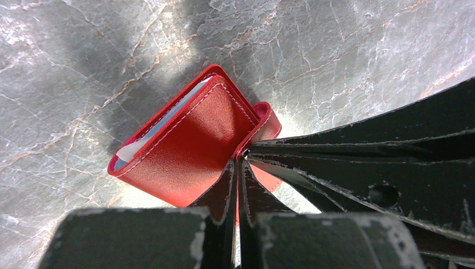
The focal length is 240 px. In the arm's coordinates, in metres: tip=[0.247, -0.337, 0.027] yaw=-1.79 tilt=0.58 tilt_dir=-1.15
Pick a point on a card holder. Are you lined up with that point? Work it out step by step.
Card holder: at (203, 129)
Where the gripper would land: (225, 149)
Offset right in the image ≈ -0.020 m
Offset up in the image ≈ 0.031 m
Image right, in the arm's axes = (cos(yaw), sin(yaw)) = (cos(-1.79), sin(-1.79)) = (-0.217, -0.976)
Image up, in the arm's axes = (-sin(yaw), cos(yaw)) = (0.976, -0.217)
Move = offset right × image right + offset up × image up = -0.020 × (-0.217, -0.976) + 0.031 × (0.976, -0.217) = (0.035, 0.013) m
Target = tip + move = (0.247, -0.337) + (0.035, 0.013) = (0.282, -0.324) m
Distance to move = √(0.035² + 0.013²) = 0.037 m
Lined up (within 0.02 m)? 0.037 ≥ 0.02, so no
